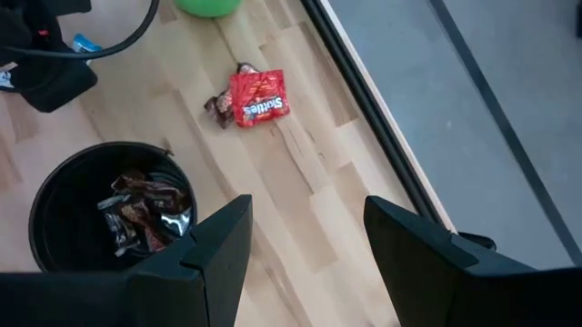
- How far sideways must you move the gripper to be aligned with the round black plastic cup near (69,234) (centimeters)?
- left 24.2 centimeters
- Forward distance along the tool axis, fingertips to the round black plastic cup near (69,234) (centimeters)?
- 16.5 centimeters
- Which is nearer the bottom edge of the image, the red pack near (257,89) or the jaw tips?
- the jaw tips
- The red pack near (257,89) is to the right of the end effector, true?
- no
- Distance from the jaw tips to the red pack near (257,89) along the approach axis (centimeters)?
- 32.8 centimeters
